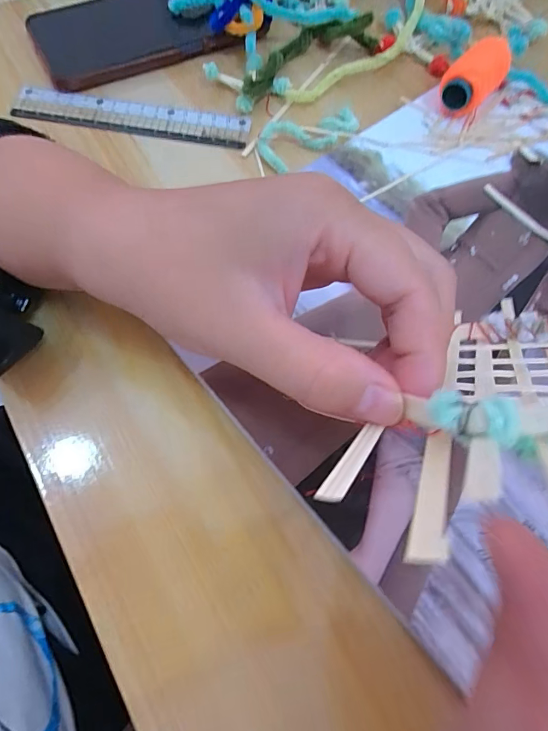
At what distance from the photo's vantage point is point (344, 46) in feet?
1.08

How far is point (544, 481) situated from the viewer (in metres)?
0.20

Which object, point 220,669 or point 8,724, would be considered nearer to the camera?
point 220,669

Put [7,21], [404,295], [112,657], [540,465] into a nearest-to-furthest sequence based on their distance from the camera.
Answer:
1. [404,295]
2. [112,657]
3. [540,465]
4. [7,21]

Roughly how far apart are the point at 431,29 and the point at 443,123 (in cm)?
10.0

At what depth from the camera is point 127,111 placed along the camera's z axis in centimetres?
29.0

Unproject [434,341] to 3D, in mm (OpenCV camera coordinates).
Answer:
(47, -7, 125)

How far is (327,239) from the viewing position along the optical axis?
0.409 ft

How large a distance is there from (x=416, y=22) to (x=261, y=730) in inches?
17.84

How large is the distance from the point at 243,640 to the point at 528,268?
248mm

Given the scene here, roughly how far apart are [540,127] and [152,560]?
14.19 inches

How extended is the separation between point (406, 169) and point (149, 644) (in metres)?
0.29

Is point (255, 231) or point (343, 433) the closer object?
point (255, 231)

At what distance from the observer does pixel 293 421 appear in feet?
0.67

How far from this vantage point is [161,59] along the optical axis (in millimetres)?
307

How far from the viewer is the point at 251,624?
0.18m

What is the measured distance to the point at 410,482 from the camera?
20.2 cm

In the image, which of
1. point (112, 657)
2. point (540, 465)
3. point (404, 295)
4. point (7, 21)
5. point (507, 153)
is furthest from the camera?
point (7, 21)

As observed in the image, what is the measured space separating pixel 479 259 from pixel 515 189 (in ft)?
0.21

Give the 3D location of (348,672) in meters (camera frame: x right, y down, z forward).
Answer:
(0.031, 0.128, 0.177)

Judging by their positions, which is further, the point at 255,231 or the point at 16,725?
the point at 16,725

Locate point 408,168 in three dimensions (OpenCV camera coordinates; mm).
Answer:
(86, -126, 274)

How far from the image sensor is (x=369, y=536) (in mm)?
189
